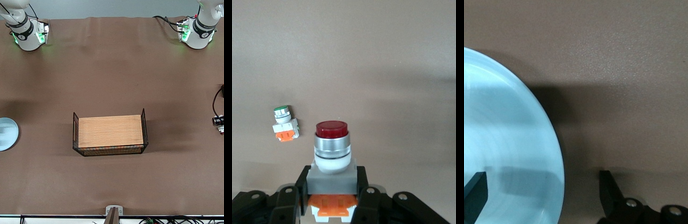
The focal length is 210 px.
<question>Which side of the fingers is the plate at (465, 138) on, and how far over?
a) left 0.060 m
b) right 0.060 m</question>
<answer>a) left 0.060 m</answer>
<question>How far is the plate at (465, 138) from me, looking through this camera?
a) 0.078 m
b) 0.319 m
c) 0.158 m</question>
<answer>c) 0.158 m</answer>
